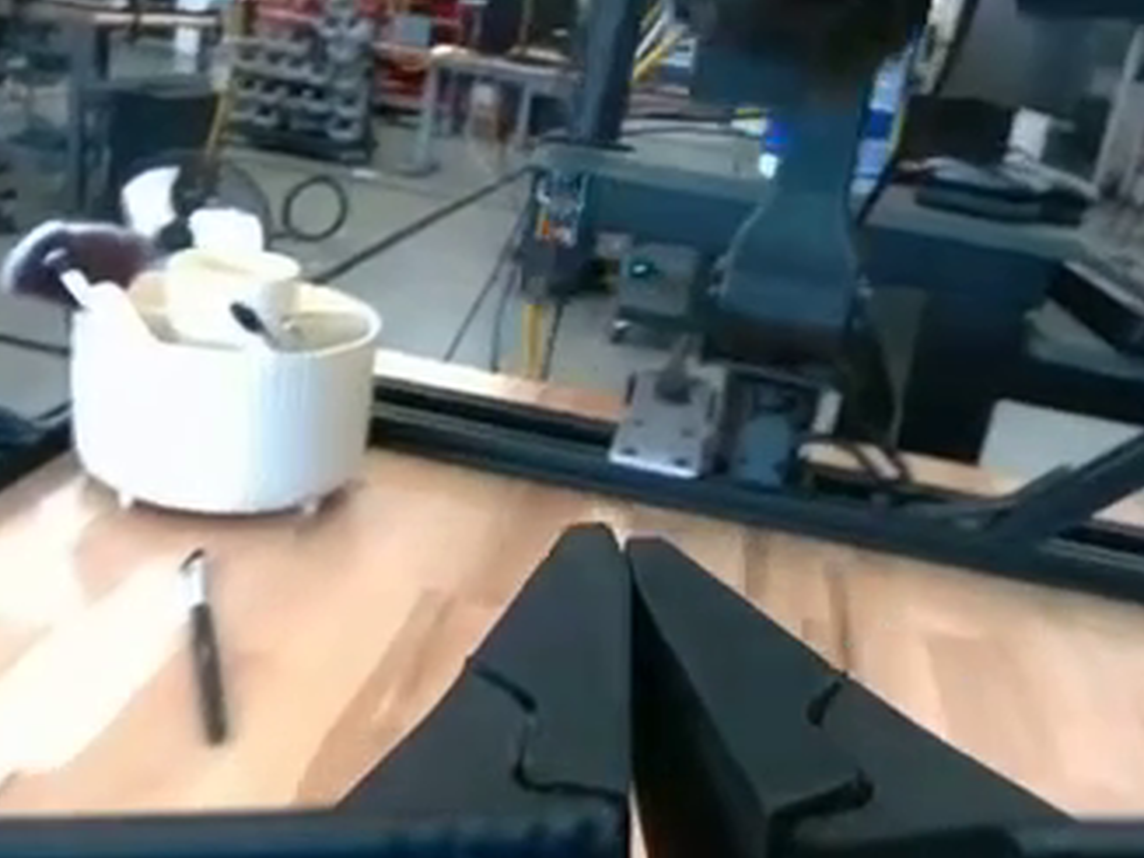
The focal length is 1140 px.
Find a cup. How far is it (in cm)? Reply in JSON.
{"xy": [215, 281], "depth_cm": 53.4}
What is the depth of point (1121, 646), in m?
0.56
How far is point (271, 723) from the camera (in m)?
0.41
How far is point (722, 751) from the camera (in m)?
0.07
